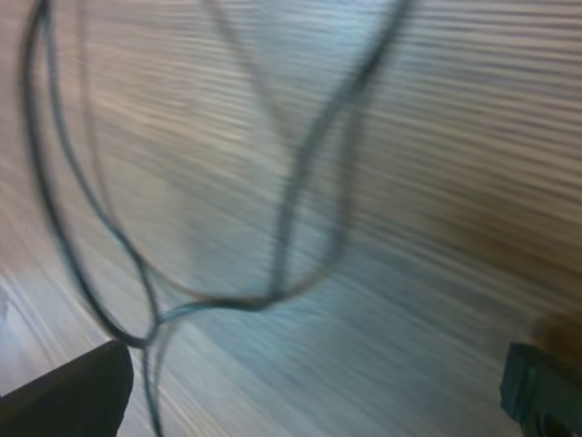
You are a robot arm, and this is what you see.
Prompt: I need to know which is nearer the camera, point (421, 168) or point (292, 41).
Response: point (421, 168)

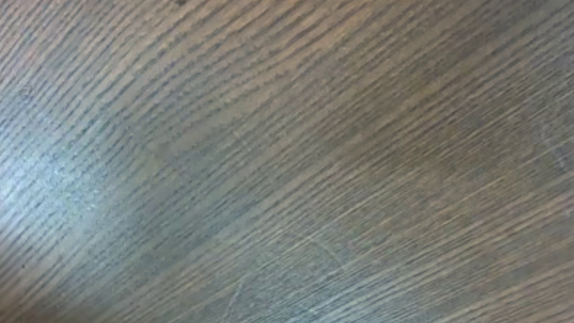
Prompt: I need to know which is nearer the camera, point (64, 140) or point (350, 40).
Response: point (350, 40)

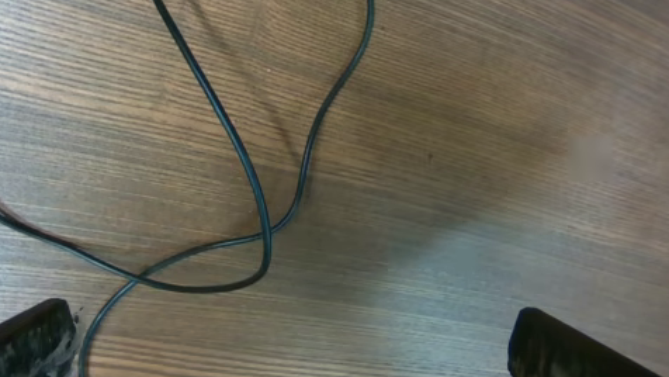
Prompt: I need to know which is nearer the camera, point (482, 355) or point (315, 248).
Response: point (315, 248)

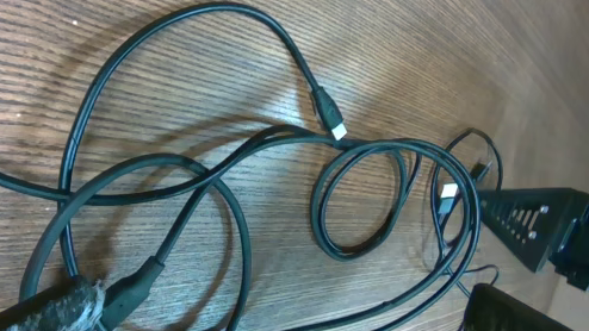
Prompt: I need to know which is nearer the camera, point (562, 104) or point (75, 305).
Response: point (75, 305)

